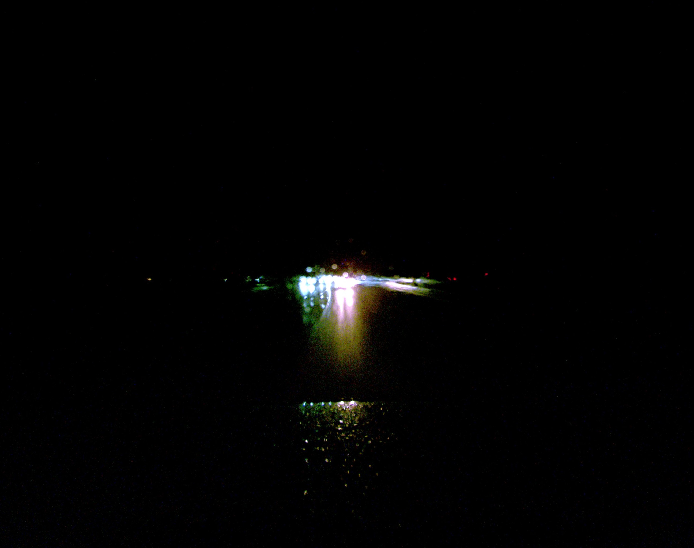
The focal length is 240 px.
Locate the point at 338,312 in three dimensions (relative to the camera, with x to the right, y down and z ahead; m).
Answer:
(-0.47, 1.61, 11.02)

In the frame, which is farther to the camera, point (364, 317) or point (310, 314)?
point (310, 314)

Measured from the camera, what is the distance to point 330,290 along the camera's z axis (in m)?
27.9

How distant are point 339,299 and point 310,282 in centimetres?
3218

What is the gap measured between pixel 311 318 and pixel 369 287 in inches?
737

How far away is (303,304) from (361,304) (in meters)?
3.84

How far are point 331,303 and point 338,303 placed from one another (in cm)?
47

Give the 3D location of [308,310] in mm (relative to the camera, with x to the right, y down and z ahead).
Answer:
(-2032, 1703, 12325)

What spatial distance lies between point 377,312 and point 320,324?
9.94 ft

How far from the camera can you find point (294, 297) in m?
20.3

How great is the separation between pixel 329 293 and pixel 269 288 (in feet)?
48.6

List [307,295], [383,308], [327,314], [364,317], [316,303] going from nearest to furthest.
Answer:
[364,317]
[327,314]
[383,308]
[316,303]
[307,295]

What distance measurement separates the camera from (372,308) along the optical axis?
11.6 meters

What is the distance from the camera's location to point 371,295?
18533mm

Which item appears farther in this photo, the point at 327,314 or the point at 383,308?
the point at 383,308

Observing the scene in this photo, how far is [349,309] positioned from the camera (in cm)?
1172

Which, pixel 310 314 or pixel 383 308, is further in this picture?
pixel 383 308

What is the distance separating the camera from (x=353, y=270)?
6266 centimetres

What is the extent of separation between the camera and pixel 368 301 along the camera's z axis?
576 inches

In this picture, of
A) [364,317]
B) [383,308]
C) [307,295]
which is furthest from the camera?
[307,295]

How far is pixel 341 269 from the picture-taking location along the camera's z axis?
67.6 metres

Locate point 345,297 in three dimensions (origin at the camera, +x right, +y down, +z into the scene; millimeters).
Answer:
(-194, 1535, 17730)

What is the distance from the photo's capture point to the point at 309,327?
803cm
